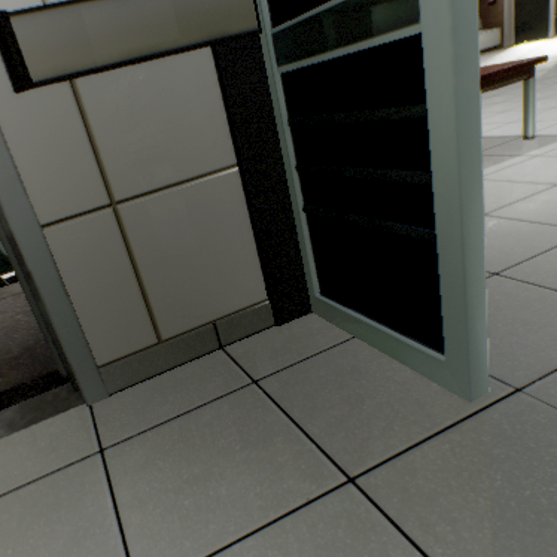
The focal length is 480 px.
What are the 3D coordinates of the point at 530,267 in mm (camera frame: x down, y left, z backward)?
(-34, -896, -1865)

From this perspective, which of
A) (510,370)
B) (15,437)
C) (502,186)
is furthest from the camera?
(502,186)

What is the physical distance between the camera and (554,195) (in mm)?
2529

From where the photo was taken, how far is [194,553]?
943 millimetres

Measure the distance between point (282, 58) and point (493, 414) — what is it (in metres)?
1.14

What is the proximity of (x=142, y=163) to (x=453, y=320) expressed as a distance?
0.99 metres

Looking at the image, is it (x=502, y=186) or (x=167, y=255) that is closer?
(x=167, y=255)

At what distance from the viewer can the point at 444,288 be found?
46.3 inches

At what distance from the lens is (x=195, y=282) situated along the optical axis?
1634 mm

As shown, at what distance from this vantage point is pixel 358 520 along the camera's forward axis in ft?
3.16

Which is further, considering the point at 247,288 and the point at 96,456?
the point at 247,288

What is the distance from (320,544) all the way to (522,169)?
9.19 feet

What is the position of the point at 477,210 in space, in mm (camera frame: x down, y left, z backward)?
(-140, -411, -1082)

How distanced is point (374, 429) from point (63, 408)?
1.03 m

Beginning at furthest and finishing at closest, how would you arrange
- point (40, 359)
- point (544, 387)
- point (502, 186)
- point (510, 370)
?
point (502, 186) > point (40, 359) > point (510, 370) > point (544, 387)

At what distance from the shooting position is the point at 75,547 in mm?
996

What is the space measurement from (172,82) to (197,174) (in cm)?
28

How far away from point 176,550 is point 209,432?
368 millimetres

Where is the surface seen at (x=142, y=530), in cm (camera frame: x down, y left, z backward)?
(57, 31, -101)

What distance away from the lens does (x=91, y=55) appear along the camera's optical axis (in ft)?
4.18

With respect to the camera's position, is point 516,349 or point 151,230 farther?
point 151,230

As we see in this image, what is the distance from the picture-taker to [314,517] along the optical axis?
985 mm

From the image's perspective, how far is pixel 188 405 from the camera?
4.69 ft
